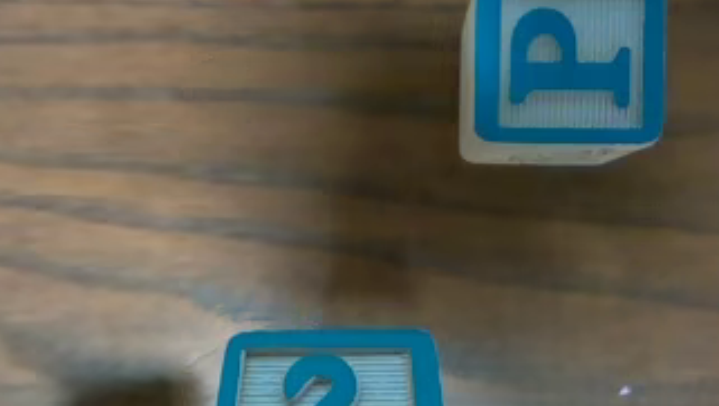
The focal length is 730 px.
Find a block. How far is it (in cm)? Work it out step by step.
Position in the image: (563, 34)
Opposite edges: (462, 63), (664, 63)
Size in the image = 664 − 462 = 202 px
Actual size ≈ 3.1 cm
Depth = focal length × actual size ÷ size in the image = 730 × 3.1 ÷ 202 = 11.2 cm
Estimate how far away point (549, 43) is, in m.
0.117
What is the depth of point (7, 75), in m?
0.159
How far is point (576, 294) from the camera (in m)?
0.145
